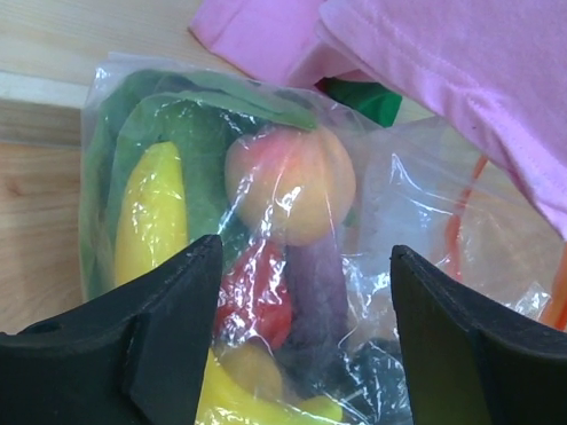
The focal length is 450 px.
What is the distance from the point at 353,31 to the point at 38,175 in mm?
200

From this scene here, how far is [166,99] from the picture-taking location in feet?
0.69

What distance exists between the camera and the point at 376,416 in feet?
0.79

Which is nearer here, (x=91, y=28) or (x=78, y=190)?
(x=78, y=190)

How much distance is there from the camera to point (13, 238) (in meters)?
0.25

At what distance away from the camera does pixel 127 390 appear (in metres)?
0.07

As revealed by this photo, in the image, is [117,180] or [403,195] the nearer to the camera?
[117,180]

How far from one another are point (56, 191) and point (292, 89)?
0.499 ft

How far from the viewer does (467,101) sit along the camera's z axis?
174 millimetres

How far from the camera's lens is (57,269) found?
0.26 metres

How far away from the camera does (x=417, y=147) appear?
0.741 feet

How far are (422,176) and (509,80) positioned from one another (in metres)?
0.07

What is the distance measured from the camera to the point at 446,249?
0.738 feet

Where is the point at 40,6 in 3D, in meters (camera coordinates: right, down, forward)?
(-0.161, -0.137, 0.297)

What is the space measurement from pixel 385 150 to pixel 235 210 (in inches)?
3.26

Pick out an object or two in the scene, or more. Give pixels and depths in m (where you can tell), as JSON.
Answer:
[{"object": "bag", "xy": [415, 205], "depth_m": 0.225}, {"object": "yellow banana", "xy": [152, 218], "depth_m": 0.194}, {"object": "garment", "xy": [483, 45], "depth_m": 0.160}, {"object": "purple eggplant", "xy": [317, 289]}]

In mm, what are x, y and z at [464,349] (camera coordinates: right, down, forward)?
(30, 23, 74)

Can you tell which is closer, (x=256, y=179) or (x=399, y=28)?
(x=399, y=28)
